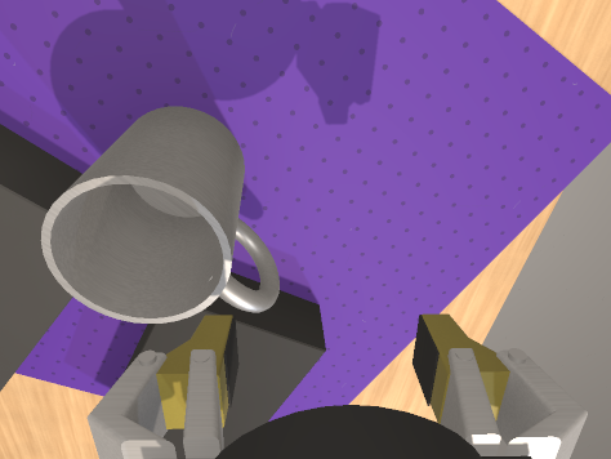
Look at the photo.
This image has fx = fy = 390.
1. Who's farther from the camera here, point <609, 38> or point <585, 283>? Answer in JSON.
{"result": "point <585, 283>"}
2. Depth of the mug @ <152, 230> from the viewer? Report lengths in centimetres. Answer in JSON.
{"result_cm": 20.3}
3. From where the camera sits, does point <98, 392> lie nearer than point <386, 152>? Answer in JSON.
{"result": false}
